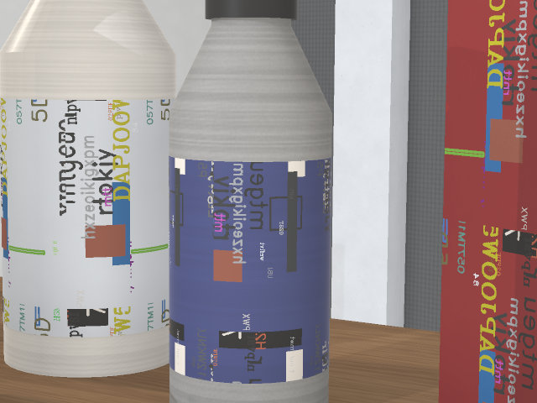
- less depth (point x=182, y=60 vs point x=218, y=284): point x=218, y=284
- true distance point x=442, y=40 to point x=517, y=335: 273.9 cm
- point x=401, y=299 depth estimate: 316.1 cm
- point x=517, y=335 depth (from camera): 35.4 cm
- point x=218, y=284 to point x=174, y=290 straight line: 2.1 cm
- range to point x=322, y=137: 37.7 cm
